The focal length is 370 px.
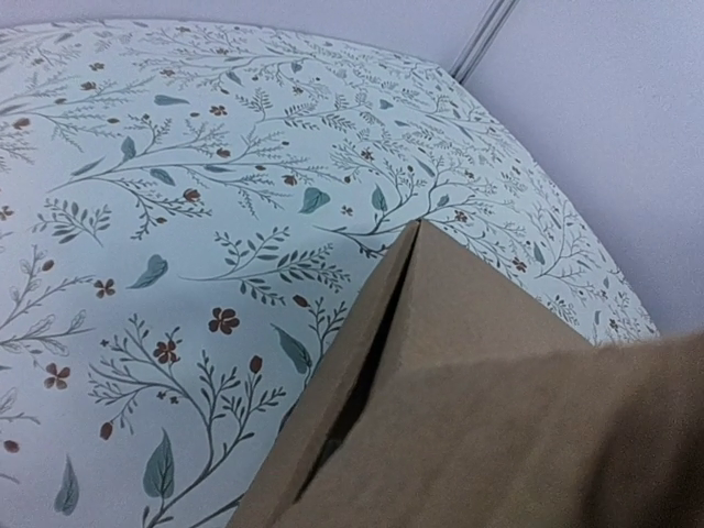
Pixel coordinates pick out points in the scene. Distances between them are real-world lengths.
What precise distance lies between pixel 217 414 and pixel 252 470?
0.03 meters

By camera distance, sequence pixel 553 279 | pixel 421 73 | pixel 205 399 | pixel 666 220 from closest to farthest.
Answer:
pixel 205 399
pixel 553 279
pixel 666 220
pixel 421 73

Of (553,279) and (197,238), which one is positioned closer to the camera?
(197,238)

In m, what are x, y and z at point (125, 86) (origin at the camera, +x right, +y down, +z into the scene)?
(-0.200, -0.155, 0.273)

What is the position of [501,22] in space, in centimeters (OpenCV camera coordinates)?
(30.1, -46.5, 59.9)

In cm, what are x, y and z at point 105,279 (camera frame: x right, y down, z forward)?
(-13.2, 1.2, 17.4)

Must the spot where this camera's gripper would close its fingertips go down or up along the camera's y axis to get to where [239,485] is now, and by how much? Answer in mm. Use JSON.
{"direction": "down", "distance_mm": 50}

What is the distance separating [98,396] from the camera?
0.14m

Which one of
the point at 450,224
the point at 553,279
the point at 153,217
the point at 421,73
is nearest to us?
the point at 153,217

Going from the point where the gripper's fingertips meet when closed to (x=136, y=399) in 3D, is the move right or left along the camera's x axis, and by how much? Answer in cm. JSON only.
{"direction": "left", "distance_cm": 9.9}

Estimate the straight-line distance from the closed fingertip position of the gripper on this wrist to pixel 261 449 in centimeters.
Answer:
8.7

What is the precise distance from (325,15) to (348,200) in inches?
15.09

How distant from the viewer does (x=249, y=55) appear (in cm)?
38.7

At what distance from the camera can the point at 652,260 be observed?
0.46 m

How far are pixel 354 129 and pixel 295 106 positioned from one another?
0.07 m

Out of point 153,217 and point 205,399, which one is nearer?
point 205,399

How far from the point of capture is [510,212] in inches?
15.71

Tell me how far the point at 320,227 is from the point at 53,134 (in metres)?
0.22

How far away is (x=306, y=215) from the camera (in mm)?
264

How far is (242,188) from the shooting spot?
255mm

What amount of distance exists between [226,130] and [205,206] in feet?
0.30

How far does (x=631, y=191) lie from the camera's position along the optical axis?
47.6cm

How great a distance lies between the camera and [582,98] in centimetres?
51.7

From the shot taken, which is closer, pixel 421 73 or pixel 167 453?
pixel 167 453

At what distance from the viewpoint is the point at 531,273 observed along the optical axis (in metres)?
0.34

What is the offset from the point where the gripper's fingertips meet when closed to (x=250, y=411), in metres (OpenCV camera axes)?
(-0.048, 0.022, 0.075)

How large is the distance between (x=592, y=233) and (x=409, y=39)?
1.495 ft
